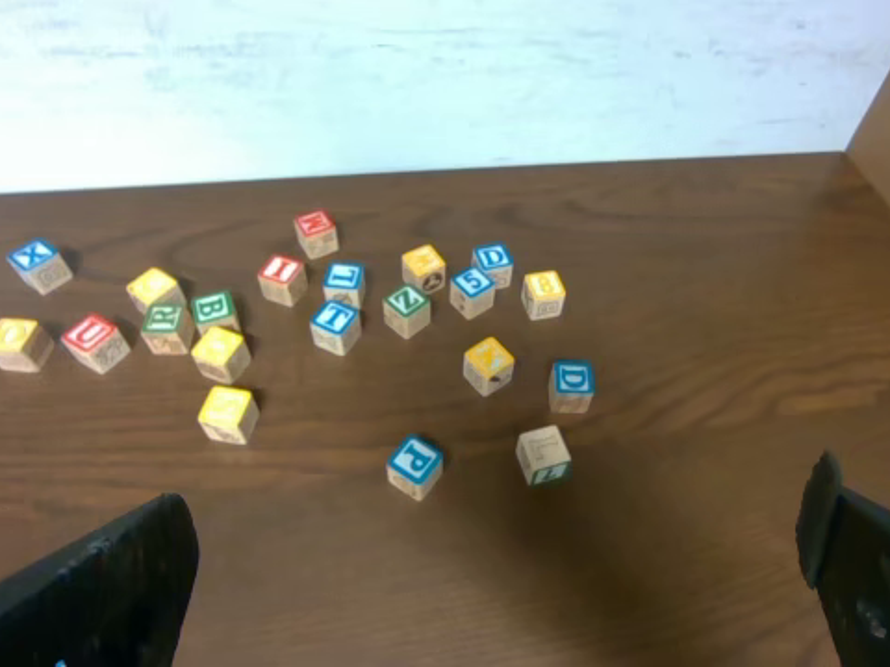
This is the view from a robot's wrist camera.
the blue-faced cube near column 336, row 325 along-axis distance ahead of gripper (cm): 37.4
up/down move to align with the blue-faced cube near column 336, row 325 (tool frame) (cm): down 12.8
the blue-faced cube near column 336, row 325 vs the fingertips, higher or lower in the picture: higher
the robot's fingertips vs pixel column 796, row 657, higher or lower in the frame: higher
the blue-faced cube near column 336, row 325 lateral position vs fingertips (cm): left 13.0
